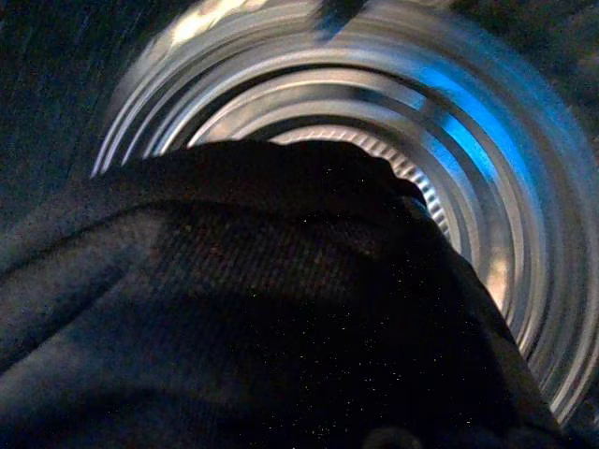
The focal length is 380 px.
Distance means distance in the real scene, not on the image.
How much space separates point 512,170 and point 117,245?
1.430 ft

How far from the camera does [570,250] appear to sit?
1.270 feet

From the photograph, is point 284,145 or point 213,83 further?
point 213,83

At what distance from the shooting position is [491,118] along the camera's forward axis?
15.83 inches

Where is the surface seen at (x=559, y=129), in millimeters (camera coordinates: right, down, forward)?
(255, -89, 370)

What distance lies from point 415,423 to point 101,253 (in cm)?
6.0

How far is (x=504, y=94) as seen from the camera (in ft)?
1.27

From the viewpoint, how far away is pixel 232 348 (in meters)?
0.06

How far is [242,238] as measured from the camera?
68 mm

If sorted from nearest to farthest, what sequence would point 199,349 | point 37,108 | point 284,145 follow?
point 199,349 → point 284,145 → point 37,108

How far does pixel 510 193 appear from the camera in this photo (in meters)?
0.41

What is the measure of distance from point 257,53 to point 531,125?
0.984ft

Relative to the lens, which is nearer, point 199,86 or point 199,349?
point 199,349

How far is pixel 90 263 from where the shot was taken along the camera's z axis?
0.06 meters

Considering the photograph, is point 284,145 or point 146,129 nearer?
point 284,145

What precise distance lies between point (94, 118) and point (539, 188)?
0.48 m

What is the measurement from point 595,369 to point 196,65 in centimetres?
51.3

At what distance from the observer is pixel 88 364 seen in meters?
0.06

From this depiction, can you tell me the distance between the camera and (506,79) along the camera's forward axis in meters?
0.38

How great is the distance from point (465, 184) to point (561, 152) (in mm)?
94

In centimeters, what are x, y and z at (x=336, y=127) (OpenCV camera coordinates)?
(4.3, -11.0, 45.0)

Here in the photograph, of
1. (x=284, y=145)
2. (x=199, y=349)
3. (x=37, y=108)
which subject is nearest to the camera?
(x=199, y=349)

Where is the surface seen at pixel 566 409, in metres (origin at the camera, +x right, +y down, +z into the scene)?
(0.264, 0.188, 0.373)
